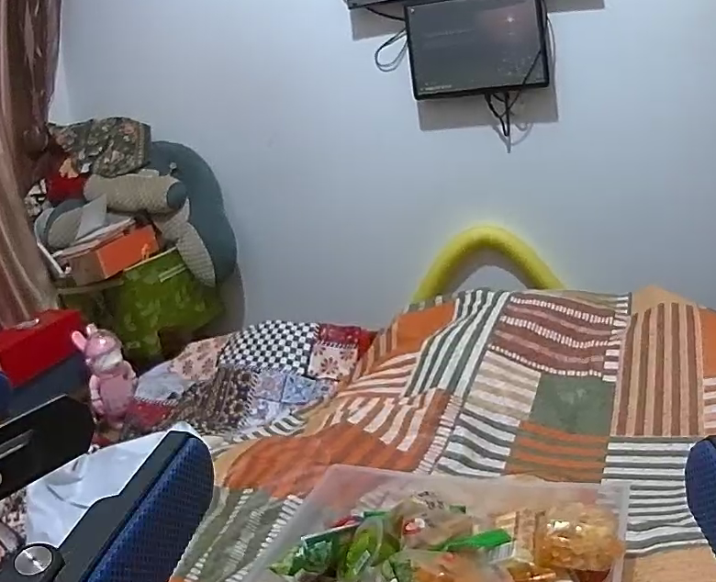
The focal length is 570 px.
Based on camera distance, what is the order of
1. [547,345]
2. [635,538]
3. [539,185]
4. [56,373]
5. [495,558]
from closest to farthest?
[495,558]
[635,538]
[547,345]
[56,373]
[539,185]

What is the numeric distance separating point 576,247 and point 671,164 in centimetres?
38.9

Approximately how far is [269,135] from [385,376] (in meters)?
1.260

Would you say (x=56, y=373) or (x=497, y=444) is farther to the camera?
(x=56, y=373)

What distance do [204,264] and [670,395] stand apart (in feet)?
5.091

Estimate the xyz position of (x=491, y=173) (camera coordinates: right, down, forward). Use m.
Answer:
(0.397, -0.354, 1.652)

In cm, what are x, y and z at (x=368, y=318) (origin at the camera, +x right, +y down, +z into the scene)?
(3.6, 9.3, 196.3)

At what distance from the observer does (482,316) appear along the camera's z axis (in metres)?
0.872

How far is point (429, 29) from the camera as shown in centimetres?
149.3

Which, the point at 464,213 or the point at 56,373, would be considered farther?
the point at 464,213

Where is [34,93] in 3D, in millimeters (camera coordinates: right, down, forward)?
(-1338, -774, 1930)

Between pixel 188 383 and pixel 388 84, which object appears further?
pixel 388 84

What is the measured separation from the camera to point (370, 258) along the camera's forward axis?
1884mm

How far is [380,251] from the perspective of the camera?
6.113 feet

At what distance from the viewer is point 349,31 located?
5.433ft

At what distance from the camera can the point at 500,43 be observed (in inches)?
56.54

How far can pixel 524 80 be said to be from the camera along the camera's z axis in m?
1.448

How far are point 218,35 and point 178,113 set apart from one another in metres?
0.330

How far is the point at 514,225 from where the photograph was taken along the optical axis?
1.681 metres

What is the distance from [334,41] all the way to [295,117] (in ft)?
0.923

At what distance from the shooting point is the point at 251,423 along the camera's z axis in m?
1.181

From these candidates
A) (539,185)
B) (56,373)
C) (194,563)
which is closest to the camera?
(194,563)

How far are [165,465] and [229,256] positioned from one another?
1876 mm
